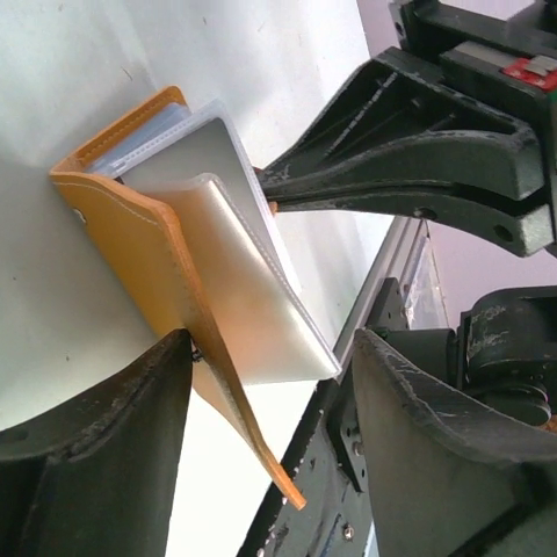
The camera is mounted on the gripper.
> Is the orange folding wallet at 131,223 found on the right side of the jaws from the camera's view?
no
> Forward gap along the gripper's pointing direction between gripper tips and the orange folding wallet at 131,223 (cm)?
1.8
